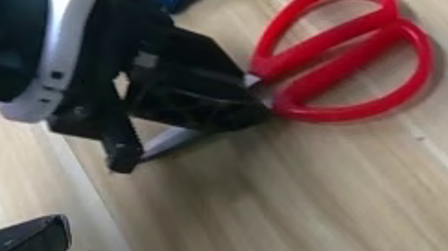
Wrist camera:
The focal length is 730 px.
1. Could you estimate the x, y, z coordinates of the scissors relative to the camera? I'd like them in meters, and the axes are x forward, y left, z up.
(0.373, -0.028, 0.055)
